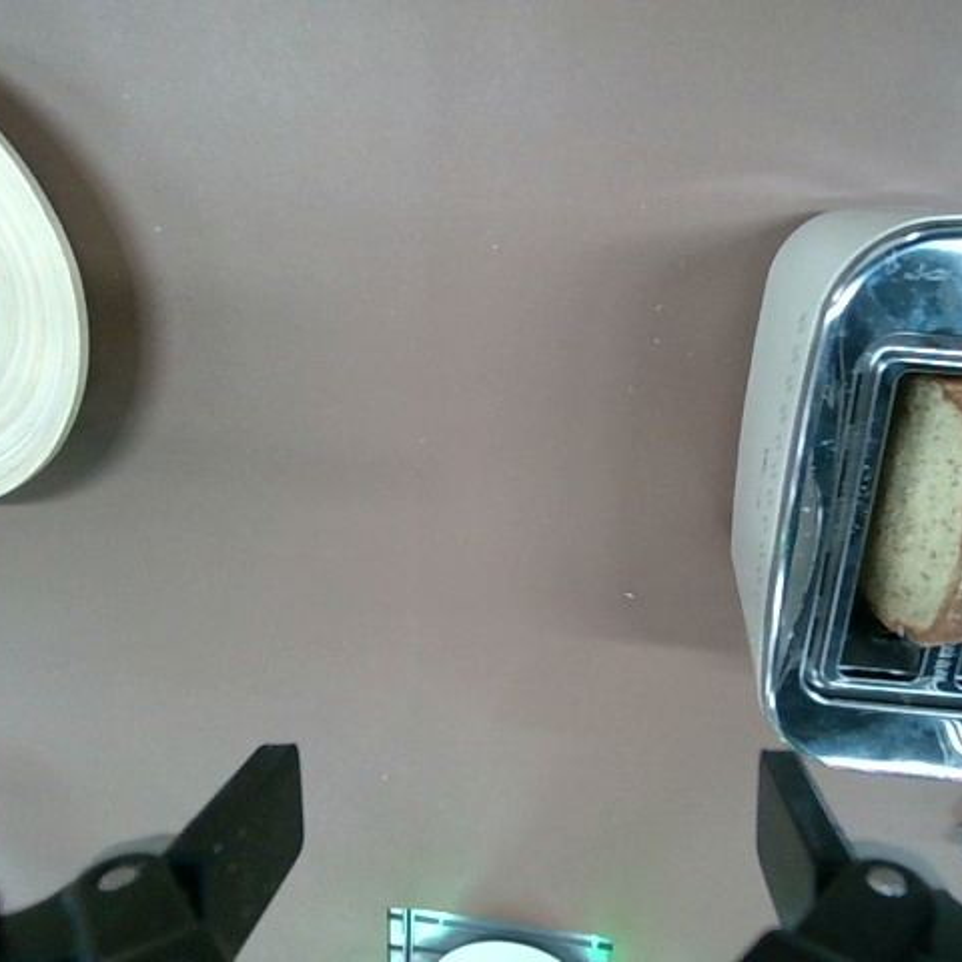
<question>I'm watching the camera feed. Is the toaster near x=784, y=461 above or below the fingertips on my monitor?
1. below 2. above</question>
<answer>2</answer>
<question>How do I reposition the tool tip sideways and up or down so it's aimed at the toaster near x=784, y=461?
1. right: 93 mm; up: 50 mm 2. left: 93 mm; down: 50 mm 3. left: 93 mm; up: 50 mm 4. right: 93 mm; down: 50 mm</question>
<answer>1</answer>
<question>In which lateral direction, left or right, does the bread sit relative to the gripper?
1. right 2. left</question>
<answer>1</answer>
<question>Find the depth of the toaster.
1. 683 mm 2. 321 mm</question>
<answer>2</answer>
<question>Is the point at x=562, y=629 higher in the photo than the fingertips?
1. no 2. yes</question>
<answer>2</answer>
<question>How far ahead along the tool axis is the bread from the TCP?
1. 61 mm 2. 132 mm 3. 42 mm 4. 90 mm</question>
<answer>2</answer>
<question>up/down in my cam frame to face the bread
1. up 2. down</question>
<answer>1</answer>
